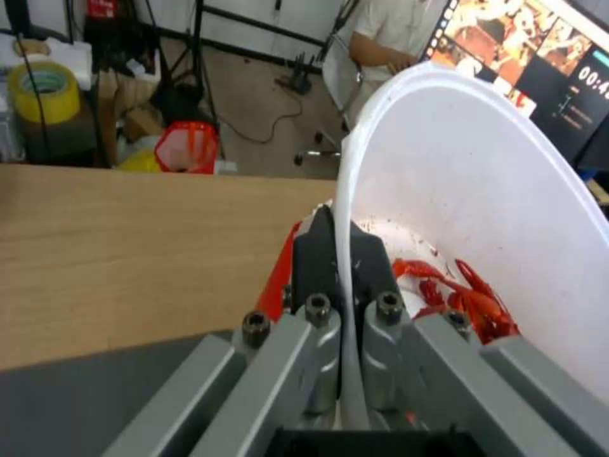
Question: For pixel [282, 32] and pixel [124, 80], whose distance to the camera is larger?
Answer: pixel [282, 32]

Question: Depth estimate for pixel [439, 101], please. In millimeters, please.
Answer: 193

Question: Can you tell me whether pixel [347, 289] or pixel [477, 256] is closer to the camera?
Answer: pixel [347, 289]

